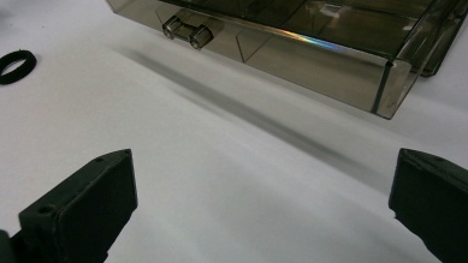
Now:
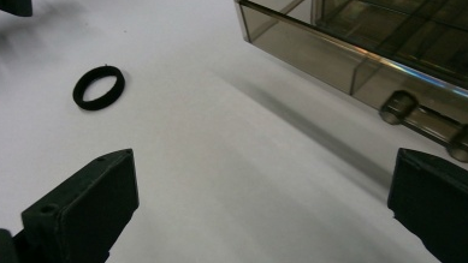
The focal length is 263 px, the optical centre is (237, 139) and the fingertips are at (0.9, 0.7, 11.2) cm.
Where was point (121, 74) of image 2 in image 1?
[33, 56]
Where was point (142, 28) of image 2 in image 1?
[57, 22]
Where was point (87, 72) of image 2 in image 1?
[2, 57]
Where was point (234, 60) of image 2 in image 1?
[122, 35]
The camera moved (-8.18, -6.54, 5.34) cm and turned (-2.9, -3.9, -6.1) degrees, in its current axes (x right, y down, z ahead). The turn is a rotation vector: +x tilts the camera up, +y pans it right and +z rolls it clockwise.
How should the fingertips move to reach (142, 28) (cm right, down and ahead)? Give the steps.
In image 1: (57, 22)
Lens distortion: small
With the camera's turn undone = (57, 22) rotated by (2.9, 3.9, 6.1) degrees = (92, -6)
Shift in x = 92 - 142 = -50 px
Pixels from centre = 92 - 237 = -145 px
Depth = (focal length * move right - pixels from centre * move ahead) / shift = (263 * (-8.18) - (-145) * 5.34) / (-50) = (-2151.34 - (-774.3)) / (-50) = -1377.04 / (-50) = 27.5 cm
Right of the camera: about -10.1 cm
Down from the camera: about -11.8 cm
From the fingertips = (right, down, depth) - fingertips = (-10.1, -11.8, 27.5) - (0.9, 0.7, 11.2) = (-11.0, -12.5, 16.3) cm
Between the fingers? no
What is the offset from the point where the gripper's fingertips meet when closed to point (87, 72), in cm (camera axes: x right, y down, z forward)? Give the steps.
In image 1: (2, 57)
Lens distortion: small
With the camera's turn undone = (2, 57) rotated by (2.9, 3.9, 6.1) degrees = (38, 24)
Shift in x = 38 - 87 = -49 px
Pixels from centre = 38 - 237 = -199 px
Depth = (focal length * move right - pixels from centre * move ahead) / shift = (263 * (-8.18) - (-199) * 5.34) / (-49) = (-2151.34 - (-1062.66)) / (-49) = -1088.68 / (-49) = 22.2 cm
Right of the camera: about -12.9 cm
Down from the camera: about -5.7 cm
From the fingertips = (right, down, depth) - fingertips = (-12.9, -5.7, 22.2) - (0.9, 0.7, 11.2) = (-13.8, -6.4, 11.0) cm
Between the fingers? no
